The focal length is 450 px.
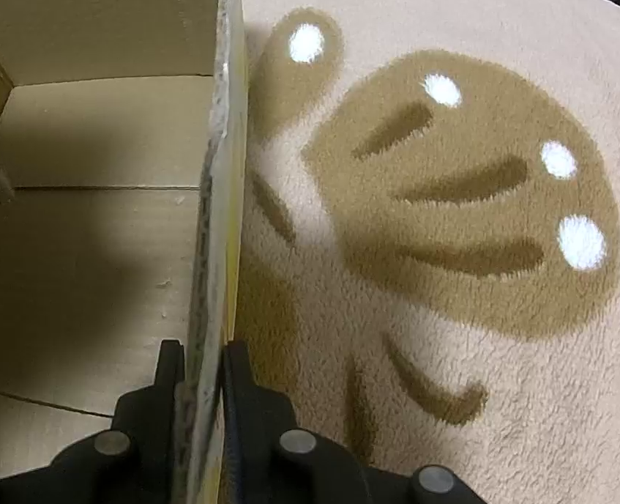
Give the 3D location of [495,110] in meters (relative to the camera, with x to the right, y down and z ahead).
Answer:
(0.106, -0.074, 0.227)

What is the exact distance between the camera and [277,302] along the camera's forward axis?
180 mm

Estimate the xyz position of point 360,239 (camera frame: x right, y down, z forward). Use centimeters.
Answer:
(2.2, -0.5, 19.4)

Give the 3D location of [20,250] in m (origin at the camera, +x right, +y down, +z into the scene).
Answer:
(-0.131, 0.000, 0.177)

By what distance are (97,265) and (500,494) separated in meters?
0.197

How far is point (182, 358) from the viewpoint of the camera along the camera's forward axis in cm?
10.2

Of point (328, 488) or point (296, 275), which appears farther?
point (296, 275)

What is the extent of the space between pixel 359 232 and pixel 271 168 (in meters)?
0.050

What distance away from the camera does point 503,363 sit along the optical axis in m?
0.176

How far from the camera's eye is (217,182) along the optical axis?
0.084 meters

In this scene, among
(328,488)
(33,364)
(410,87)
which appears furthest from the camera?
(410,87)

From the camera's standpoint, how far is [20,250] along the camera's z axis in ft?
0.580

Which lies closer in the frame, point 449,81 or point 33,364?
point 33,364

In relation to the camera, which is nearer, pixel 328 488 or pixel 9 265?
pixel 328 488

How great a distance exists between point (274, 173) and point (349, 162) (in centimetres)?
3.6

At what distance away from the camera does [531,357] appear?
17.7cm

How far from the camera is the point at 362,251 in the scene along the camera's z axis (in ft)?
0.628

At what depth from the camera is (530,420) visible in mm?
167

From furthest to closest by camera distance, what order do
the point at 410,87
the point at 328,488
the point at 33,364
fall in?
the point at 410,87 > the point at 33,364 > the point at 328,488

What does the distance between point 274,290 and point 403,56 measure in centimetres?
15.6

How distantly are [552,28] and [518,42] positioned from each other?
0.050m

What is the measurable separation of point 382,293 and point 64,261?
138mm

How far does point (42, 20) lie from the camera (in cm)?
16.9
